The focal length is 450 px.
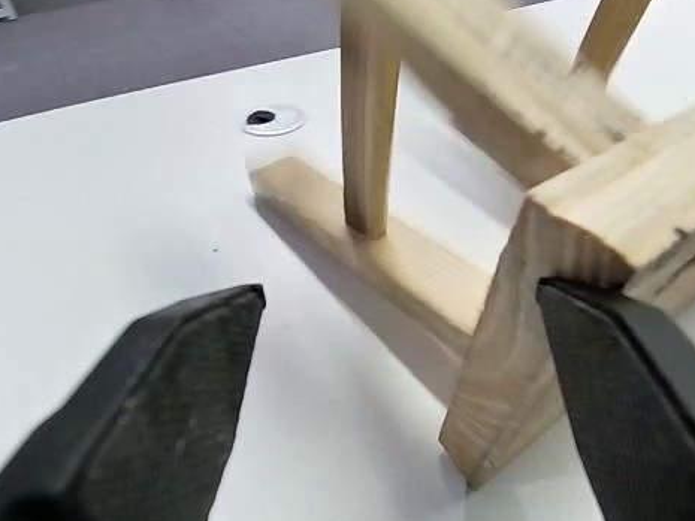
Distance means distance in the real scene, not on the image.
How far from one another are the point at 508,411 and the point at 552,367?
0.025 meters

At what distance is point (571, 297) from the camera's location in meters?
0.076

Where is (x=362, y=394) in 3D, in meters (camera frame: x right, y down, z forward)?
(0.007, 0.064, 0.212)

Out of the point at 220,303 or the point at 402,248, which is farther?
the point at 402,248

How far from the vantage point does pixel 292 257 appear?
0.940 ft

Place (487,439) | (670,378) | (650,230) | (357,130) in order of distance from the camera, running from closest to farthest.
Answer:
(670,378)
(650,230)
(487,439)
(357,130)

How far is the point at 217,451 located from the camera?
0.257 feet

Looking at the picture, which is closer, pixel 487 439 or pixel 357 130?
pixel 487 439

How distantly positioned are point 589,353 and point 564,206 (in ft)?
0.087

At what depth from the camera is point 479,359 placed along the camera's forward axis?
0.125 meters

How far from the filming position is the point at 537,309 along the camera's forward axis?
0.319 feet

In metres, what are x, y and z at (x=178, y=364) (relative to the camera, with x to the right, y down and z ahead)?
(-0.025, 0.015, 0.067)

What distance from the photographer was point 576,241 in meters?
0.080

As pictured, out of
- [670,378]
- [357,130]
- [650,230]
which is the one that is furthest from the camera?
[357,130]

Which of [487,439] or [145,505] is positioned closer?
[145,505]

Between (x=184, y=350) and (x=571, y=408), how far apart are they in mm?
67

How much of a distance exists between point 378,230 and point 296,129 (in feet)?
0.580

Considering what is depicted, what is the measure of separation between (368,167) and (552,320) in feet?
0.533

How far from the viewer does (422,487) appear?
0.175m

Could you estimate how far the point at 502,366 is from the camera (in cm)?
11.8

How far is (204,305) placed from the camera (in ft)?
0.259

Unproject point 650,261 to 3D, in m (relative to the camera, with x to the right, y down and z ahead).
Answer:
(0.052, 0.000, 0.075)

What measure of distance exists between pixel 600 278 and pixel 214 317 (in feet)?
0.226
